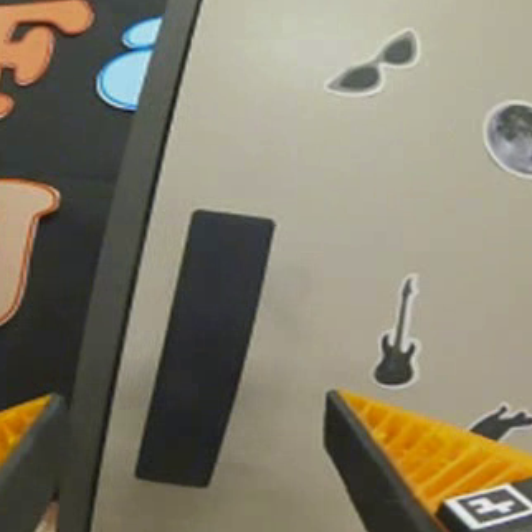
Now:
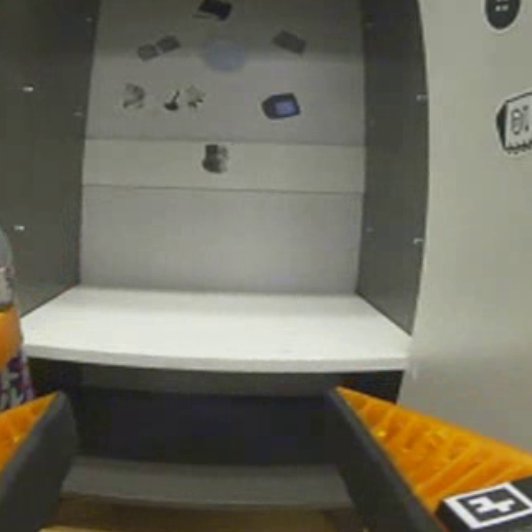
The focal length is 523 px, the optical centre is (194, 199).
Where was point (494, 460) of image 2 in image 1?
on the gripper
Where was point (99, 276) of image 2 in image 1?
hidden
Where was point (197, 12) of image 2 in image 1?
hidden
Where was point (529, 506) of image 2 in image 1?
on the gripper
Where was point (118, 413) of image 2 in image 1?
out of view
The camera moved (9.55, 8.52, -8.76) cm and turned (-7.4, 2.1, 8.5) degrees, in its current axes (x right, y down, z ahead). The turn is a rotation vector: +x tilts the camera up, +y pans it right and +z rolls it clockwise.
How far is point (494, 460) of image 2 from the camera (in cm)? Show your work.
Match in image 1: it moves with the camera, so can't triangulate
Depth by eye ≈ 8.8 cm
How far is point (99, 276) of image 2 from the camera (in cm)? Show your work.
Match in image 1: hidden, so can't triangulate
Depth by eye ≈ 72.6 cm
